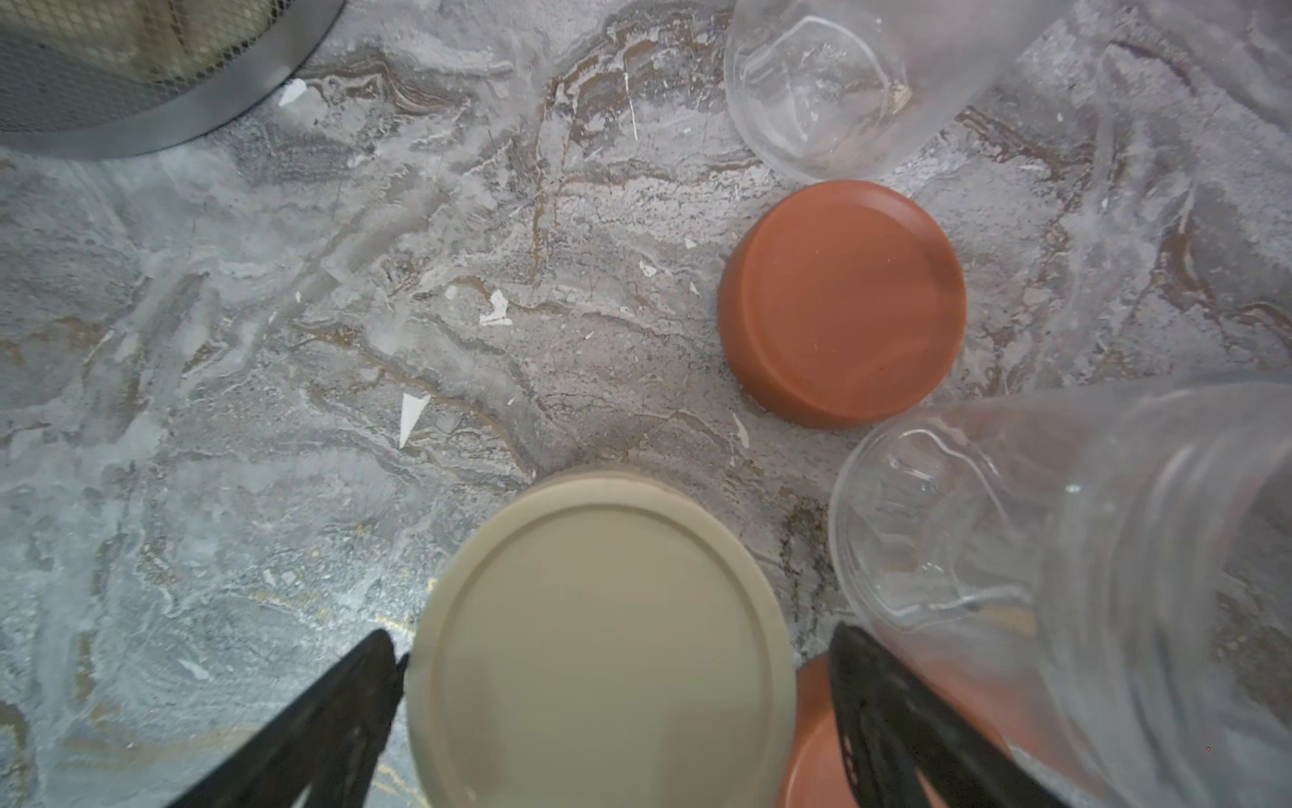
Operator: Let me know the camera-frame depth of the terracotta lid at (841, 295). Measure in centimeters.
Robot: approximately 16.1 cm
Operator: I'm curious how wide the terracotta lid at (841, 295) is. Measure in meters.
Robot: approximately 0.087 m
